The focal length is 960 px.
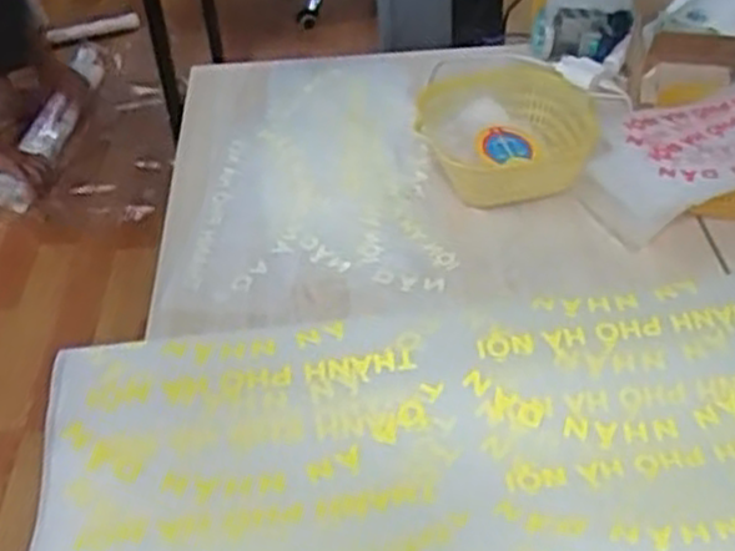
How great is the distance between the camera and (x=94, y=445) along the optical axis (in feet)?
2.331

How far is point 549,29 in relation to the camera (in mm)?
1194

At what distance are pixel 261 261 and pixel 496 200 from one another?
0.776ft

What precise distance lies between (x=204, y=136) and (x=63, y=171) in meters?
1.381

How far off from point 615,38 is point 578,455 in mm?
662

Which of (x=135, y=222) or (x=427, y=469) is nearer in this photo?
(x=427, y=469)

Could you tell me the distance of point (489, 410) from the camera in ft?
2.360

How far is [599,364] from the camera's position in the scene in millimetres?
743

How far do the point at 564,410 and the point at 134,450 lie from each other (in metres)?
0.312

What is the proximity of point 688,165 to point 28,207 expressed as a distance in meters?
1.777

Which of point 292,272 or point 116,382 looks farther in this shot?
point 292,272

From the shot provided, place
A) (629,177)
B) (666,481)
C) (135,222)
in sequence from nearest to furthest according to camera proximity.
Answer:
1. (666,481)
2. (629,177)
3. (135,222)

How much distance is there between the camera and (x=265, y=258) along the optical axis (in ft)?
3.007

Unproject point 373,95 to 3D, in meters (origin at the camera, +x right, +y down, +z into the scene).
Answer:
(0.008, -0.205, 1.097)

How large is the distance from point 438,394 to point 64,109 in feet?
6.919

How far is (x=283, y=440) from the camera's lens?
2.285ft

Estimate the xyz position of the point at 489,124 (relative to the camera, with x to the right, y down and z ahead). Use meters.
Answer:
(0.132, -0.163, 1.027)

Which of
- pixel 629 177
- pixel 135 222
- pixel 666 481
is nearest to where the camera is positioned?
pixel 666 481

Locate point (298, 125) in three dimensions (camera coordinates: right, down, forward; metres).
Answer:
(-0.076, -0.169, 1.094)

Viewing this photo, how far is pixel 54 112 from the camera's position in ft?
8.446

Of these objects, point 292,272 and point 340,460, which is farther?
point 292,272

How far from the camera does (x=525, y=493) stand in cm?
66.7

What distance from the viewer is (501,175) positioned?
37.43 inches
